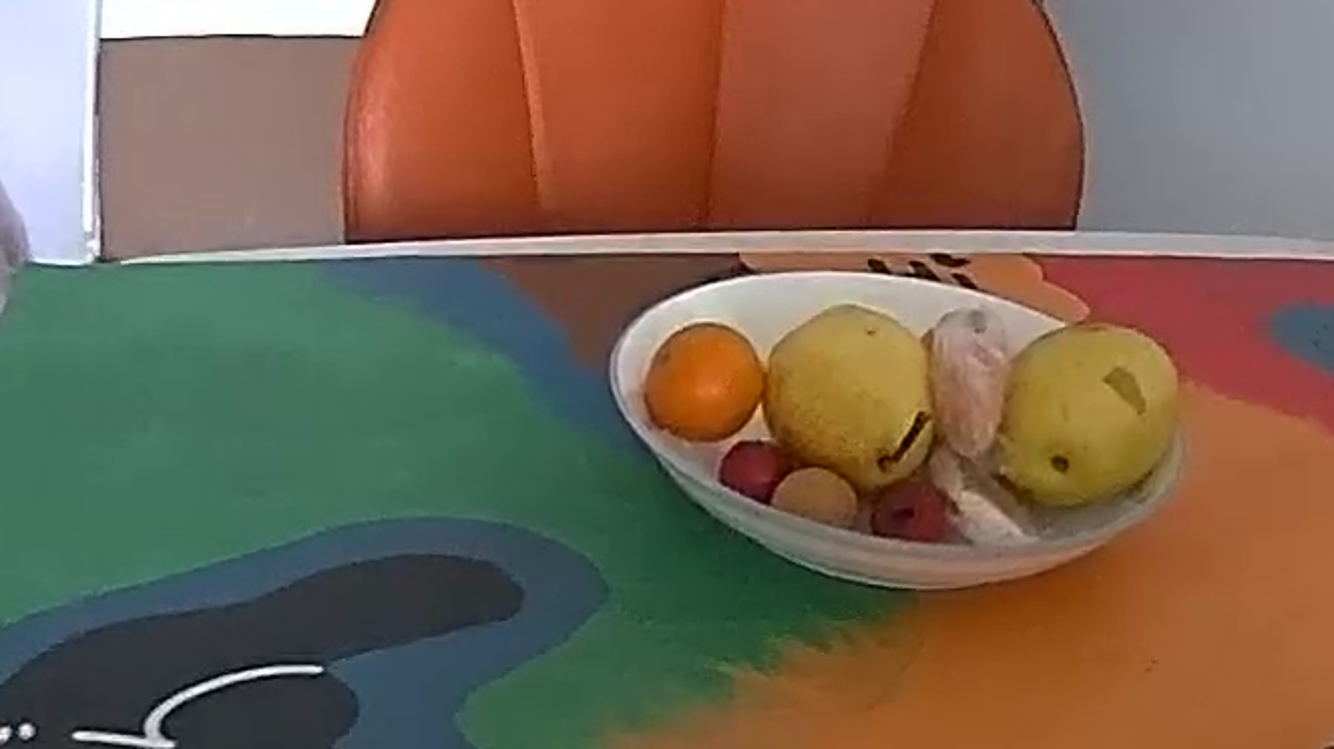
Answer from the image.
[request] Find the real distance, not the image one, between the round orange near (708, 374) and the large yellow lumpy fruit near (840, 374). [cm]
[reply] around 4.6 cm
[request] How wide does the hand have to open to take the large yellow lumpy fruit near (840, 374) (cm)?
[reply] around 5.4 cm
[request] Please report the distance between the lens and the small red fruit near (909, 511). [cm]
[reply] around 48.1 cm
[request] Estimate how far from the lens the round orange near (708, 374) is. [cm]
[reply] around 50.4 cm
